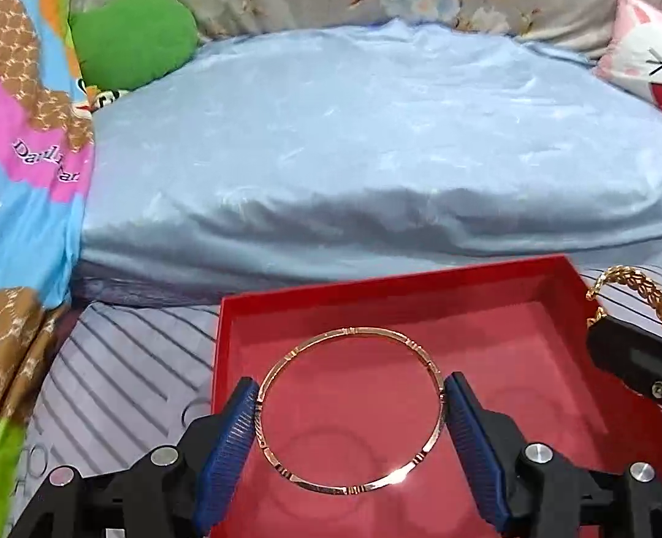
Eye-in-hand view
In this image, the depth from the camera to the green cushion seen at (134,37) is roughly 66 centimeters.
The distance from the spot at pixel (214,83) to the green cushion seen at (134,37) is 31 centimeters.
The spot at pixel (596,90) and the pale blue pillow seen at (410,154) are 67 centimeters apart.
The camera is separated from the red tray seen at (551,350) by 23 centimeters.
